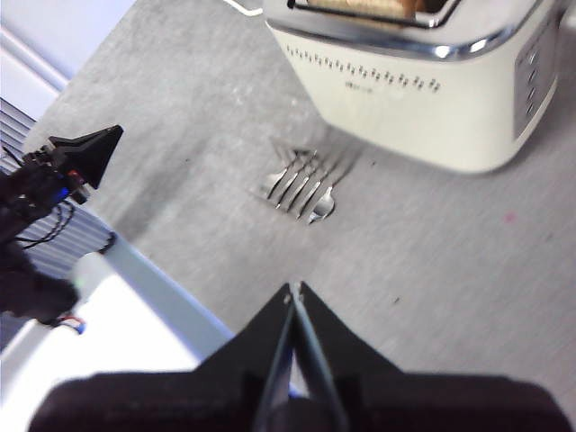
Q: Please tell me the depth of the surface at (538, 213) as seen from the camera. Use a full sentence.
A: The depth of the surface at (538, 213) is 0.383m.
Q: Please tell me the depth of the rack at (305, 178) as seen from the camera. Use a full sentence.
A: The depth of the rack at (305, 178) is 0.512m.
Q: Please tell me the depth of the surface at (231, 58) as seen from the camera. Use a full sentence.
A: The depth of the surface at (231, 58) is 0.687m.
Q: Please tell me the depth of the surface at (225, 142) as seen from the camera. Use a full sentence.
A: The depth of the surface at (225, 142) is 0.604m.
